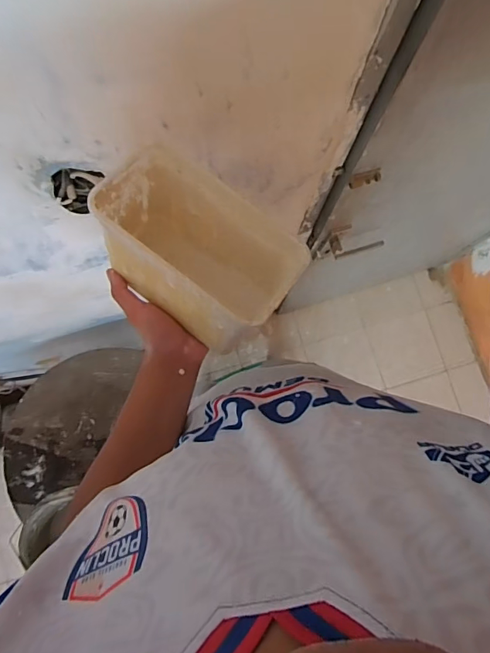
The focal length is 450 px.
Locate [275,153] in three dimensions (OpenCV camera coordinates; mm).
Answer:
(43, -244, 637)

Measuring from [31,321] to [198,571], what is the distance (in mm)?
1153

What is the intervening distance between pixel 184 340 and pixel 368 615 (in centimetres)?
35.3

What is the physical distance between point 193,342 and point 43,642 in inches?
12.32

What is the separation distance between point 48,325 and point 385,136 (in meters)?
1.05

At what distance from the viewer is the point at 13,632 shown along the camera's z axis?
25.4 centimetres

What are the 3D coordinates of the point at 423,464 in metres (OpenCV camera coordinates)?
(0.105, 0.081, 0.265)

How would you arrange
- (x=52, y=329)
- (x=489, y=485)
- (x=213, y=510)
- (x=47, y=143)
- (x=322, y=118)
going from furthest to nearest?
(x=52, y=329)
(x=322, y=118)
(x=47, y=143)
(x=213, y=510)
(x=489, y=485)

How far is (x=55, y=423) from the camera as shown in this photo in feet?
4.37

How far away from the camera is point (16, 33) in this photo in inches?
13.26

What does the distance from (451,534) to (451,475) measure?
3.9cm

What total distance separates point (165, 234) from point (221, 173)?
166 mm

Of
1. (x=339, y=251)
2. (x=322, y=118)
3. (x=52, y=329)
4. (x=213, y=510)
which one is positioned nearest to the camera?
(x=213, y=510)

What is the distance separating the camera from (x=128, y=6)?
1.127 ft

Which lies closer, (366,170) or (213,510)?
(213,510)

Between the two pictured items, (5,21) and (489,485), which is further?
(5,21)

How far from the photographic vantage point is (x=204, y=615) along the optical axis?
214mm

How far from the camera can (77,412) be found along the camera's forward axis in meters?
1.34

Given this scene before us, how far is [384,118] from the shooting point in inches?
23.27

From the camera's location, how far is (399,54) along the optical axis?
503 mm

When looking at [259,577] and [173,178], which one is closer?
[259,577]

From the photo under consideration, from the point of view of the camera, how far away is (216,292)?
543 millimetres

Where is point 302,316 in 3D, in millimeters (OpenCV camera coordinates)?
(267, -48, 2105)
